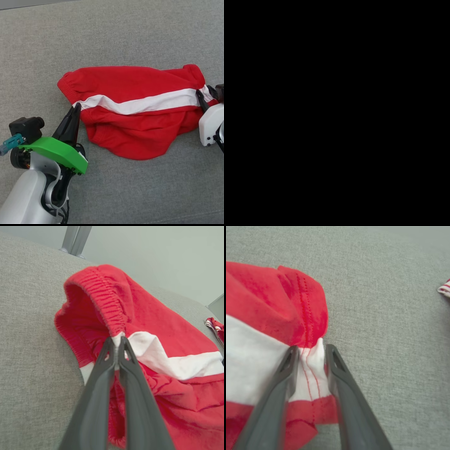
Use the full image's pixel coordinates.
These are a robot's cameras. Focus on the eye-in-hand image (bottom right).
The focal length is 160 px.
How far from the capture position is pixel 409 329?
15.1 cm

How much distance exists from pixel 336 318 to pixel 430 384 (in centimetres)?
8.6

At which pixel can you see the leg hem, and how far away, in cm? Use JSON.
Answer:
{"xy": [311, 372], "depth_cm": 9.6}

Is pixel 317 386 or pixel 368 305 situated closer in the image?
pixel 317 386

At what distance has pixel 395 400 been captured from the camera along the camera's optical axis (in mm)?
116

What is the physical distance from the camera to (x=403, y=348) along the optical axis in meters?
0.139

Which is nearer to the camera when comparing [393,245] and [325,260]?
[325,260]

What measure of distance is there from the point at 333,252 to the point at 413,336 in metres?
0.119

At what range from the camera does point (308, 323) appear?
0.351ft

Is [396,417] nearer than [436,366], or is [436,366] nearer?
[396,417]

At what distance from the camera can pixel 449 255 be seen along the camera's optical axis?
273mm

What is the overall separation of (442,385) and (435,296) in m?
0.101

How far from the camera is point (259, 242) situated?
0.148 metres

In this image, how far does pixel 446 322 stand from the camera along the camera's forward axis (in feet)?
0.565

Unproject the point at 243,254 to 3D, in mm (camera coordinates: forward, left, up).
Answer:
(134, 88, 81)

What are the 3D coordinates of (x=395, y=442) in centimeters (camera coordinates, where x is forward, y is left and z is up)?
(10.4, -3.5, -6.4)

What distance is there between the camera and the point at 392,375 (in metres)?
0.124

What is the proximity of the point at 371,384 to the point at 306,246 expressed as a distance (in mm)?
153
